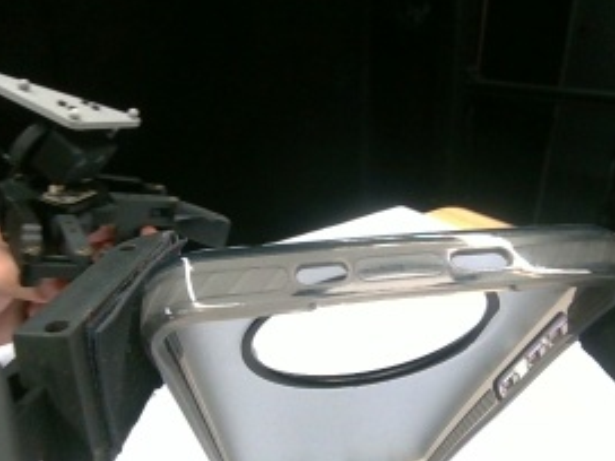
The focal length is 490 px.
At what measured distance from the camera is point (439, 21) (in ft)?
4.86

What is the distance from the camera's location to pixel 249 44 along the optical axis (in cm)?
121.3

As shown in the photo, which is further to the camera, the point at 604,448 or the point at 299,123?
the point at 299,123

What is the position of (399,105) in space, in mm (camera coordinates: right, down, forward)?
(289, -392, 1533)

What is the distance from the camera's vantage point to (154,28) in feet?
3.54

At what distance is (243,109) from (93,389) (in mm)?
1224

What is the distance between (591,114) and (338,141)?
0.74m

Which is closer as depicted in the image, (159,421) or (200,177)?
(159,421)

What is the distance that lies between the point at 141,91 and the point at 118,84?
4.8 cm

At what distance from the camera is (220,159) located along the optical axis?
124.7 cm

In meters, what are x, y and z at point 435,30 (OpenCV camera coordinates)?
(0.395, -0.616, 1.504)

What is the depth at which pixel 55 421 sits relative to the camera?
7.2 cm

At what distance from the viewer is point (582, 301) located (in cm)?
8.5

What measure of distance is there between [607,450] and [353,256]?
0.28 meters

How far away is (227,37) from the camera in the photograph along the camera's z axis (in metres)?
1.18

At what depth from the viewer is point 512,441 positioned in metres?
0.28

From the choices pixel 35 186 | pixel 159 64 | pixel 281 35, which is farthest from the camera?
pixel 281 35

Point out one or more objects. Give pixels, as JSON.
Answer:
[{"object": "clear phone case", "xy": [371, 369]}]
